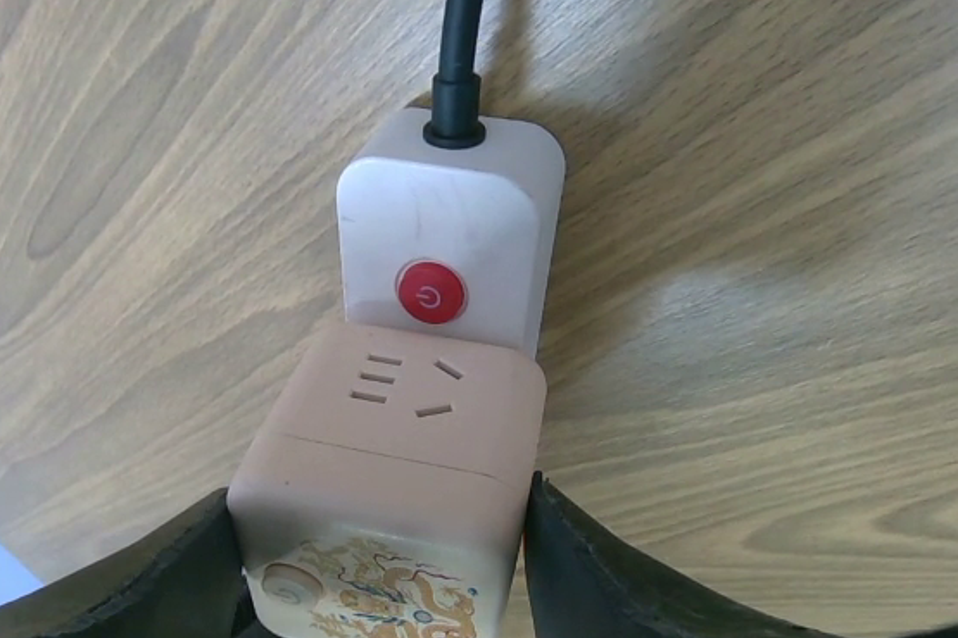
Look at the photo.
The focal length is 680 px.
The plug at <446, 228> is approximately 0.048 metres in width.
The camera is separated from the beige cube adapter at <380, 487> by 0.127 metres.
